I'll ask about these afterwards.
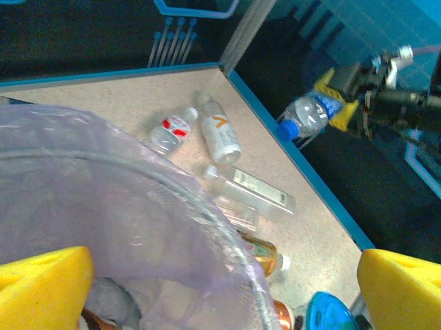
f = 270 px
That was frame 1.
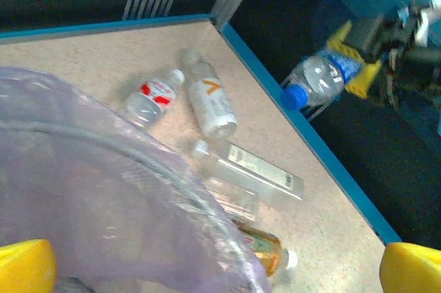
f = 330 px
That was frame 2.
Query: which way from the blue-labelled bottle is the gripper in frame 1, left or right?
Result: Left
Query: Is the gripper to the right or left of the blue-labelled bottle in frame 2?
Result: Left
